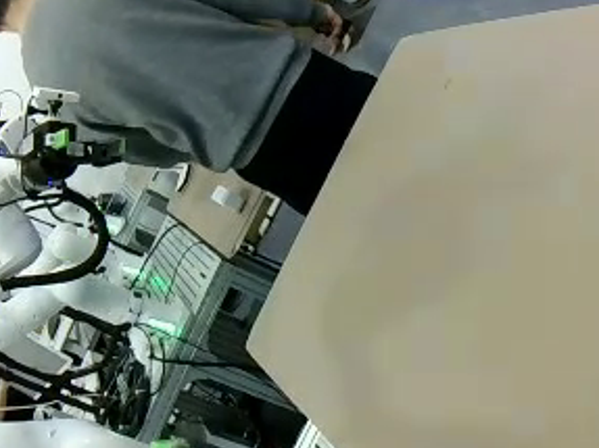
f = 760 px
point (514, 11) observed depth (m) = 2.8
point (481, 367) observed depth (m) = 0.7
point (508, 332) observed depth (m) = 0.7
